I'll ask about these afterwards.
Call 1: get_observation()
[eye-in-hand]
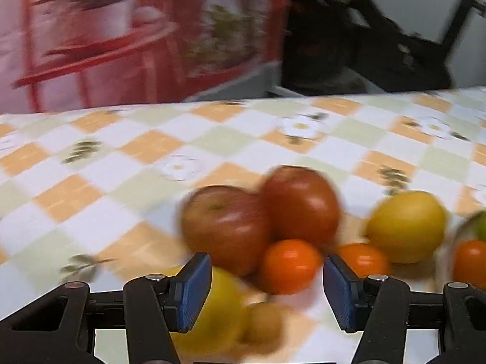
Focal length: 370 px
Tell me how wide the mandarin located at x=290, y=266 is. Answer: approximately 37 mm
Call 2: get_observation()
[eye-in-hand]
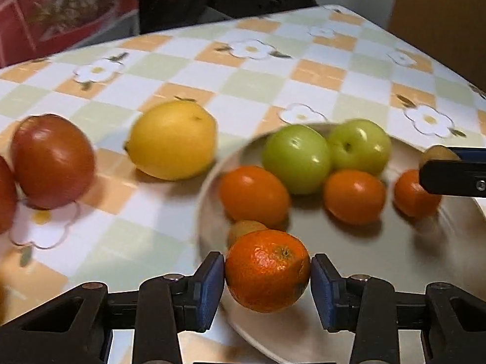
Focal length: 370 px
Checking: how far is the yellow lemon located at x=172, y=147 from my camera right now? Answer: approximately 233 mm
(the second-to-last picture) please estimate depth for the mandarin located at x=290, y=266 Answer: approximately 231 mm
